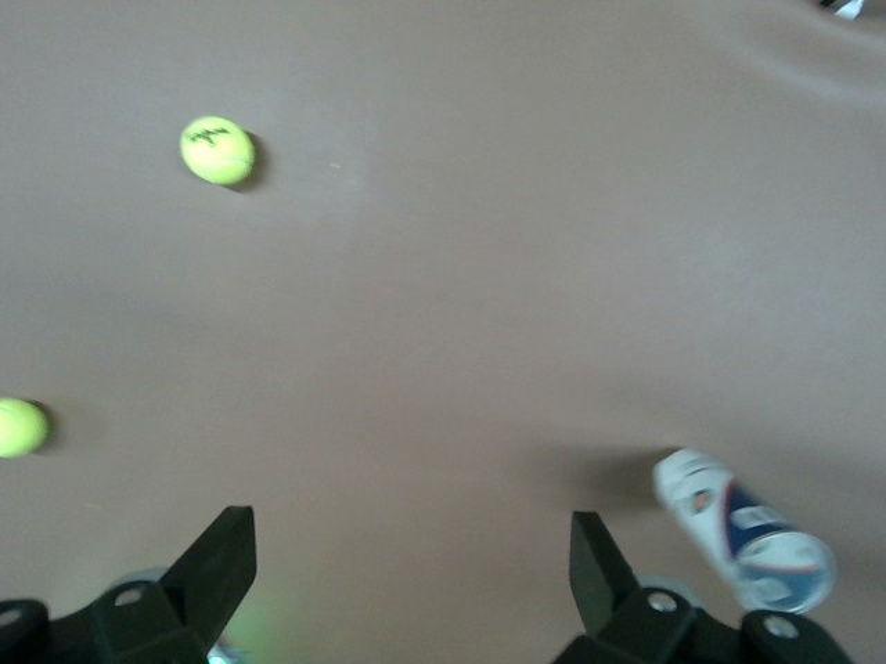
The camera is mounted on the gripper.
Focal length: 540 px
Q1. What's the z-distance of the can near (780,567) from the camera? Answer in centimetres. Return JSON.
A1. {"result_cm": 42.4}

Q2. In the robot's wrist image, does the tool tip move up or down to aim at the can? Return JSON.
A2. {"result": "down"}

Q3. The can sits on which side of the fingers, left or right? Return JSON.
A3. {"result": "right"}

